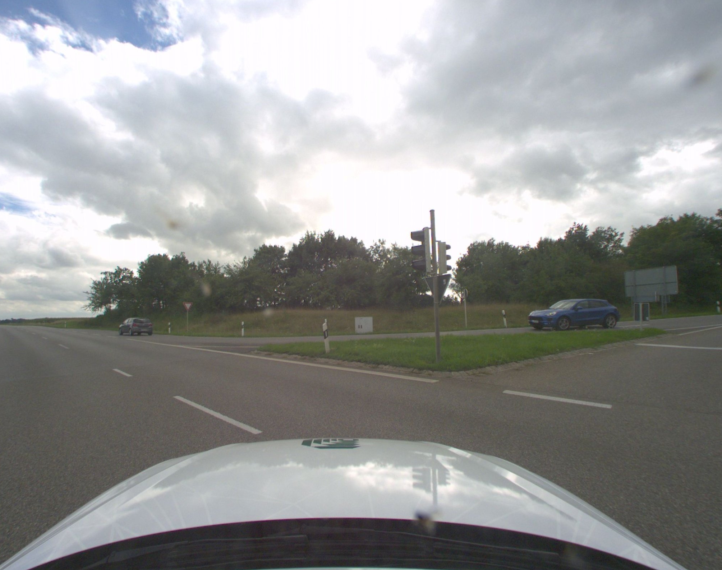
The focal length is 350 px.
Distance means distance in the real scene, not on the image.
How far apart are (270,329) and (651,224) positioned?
38676mm

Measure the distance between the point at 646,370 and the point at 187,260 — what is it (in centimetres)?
5798

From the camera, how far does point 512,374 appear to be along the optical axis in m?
7.80

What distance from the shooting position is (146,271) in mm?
47649

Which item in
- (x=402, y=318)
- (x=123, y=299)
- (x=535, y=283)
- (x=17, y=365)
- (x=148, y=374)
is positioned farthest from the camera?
(x=123, y=299)

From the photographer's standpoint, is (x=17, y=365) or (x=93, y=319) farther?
(x=93, y=319)

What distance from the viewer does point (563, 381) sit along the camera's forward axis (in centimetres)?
702

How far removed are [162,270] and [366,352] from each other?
1871 inches

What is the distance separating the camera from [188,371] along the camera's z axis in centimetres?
884

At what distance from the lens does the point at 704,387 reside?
6.49m

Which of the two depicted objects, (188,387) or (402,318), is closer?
(188,387)

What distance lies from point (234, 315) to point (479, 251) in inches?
1355

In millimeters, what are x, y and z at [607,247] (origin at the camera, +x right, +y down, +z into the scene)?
(31052, -4594, 48477)

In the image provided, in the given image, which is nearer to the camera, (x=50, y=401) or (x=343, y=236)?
(x=50, y=401)

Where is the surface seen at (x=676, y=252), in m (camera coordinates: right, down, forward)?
(30.60, -2.99, 37.92)

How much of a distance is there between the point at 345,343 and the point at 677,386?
8.68 meters

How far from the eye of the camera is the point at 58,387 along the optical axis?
272 inches

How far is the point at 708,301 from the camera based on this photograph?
39549mm

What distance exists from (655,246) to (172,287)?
5670 cm

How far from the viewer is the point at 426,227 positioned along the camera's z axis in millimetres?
9073

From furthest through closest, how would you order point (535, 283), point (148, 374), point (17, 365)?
point (535, 283)
point (17, 365)
point (148, 374)

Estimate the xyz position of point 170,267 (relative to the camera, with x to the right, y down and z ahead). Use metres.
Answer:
(-29.74, -2.71, 51.53)

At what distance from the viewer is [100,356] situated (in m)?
12.7
